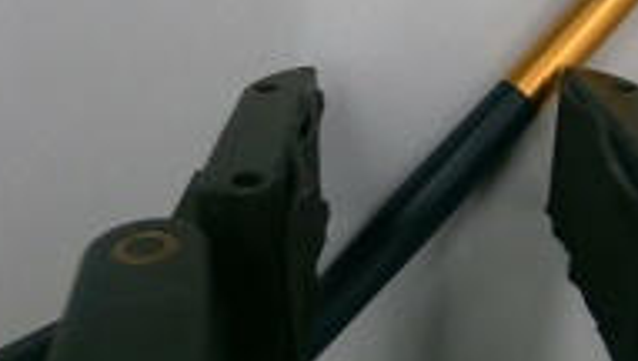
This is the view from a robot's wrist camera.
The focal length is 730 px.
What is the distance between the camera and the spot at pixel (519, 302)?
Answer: 10.9 centimetres.
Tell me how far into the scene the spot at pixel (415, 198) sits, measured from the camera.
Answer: 10.6 centimetres.
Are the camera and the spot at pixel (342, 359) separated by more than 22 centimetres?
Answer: No.
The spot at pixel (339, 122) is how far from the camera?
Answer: 11.0 centimetres.
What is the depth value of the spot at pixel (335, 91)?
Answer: 11.0 centimetres.
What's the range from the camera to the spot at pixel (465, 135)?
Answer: 10.6 centimetres.
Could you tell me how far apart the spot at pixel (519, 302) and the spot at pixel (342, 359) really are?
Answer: 2.8 centimetres.
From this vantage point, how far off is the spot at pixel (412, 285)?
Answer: 11.0 centimetres.
